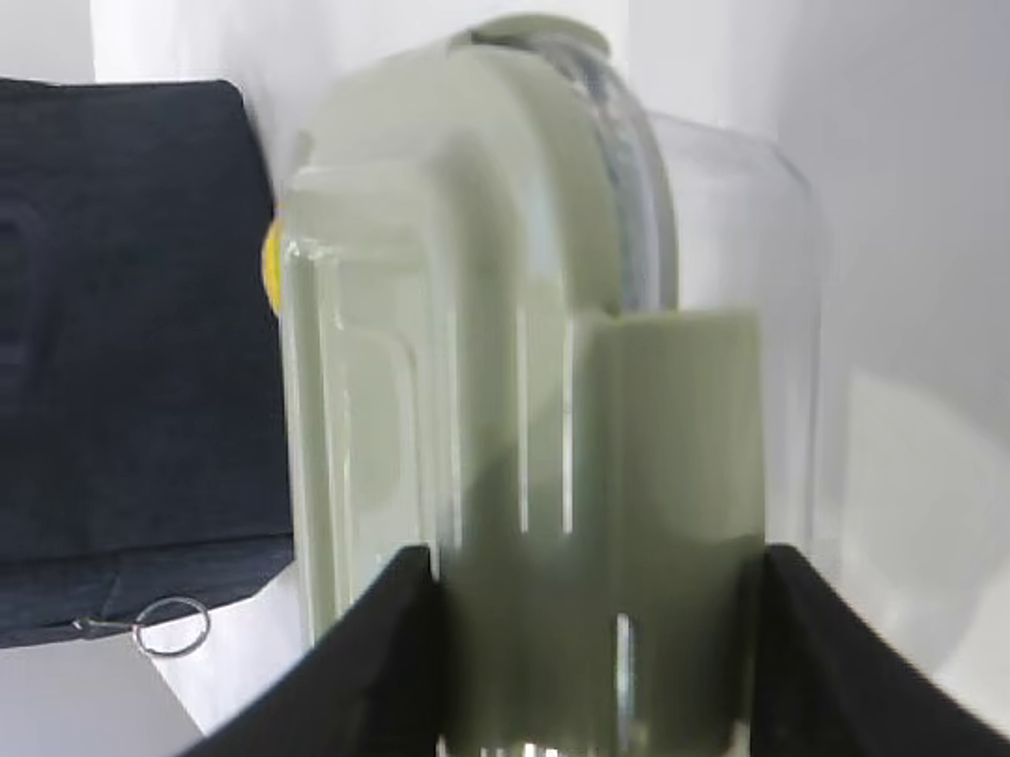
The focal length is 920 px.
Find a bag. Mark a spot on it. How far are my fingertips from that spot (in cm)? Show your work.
Where the fingertips would meet: pixel (594, 607), depth ~ 12.1 cm
Bag: pixel (143, 430), depth ~ 36.4 cm
Ahead = object depth - fingertip depth = 36.4 - 12.1 = 24.3 cm
Right of the fingertips ~ -18.0 cm
Down from the fingertips ~ -1.9 cm
Distance = sqrt(ahead**2 + right**2 + down**2) = sqrt(24.3**2 + (-18.0)**2 + (-1.9)**2) = 30.3 cm
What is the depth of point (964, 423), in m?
0.154
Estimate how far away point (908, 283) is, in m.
0.159
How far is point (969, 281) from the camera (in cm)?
15.0
